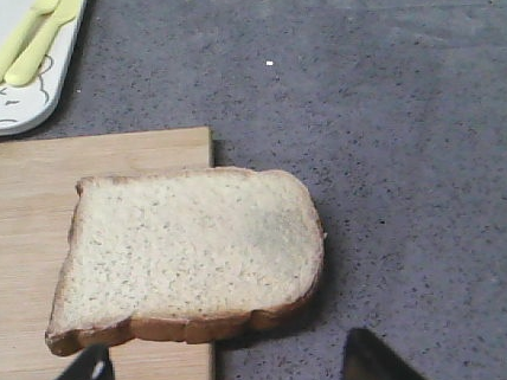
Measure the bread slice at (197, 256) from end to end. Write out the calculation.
Physical size ≈ 13.5 cm
Edge pixels: (63, 267), (323, 247)
Apparent size = √((323 - 63)² + (267 - 247)²) = 261 px
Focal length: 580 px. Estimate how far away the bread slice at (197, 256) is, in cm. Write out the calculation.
Distance = focal length × physical size / apparent size = 580 × 13.5 / 261 = 30.0 cm
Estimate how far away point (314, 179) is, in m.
0.375
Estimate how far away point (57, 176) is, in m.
0.377
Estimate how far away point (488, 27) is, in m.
0.466
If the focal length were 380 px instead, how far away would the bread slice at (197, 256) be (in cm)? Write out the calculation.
Distance = focal length × physical size / apparent size = 380 × 13.5 / 261 = 19.7 cm
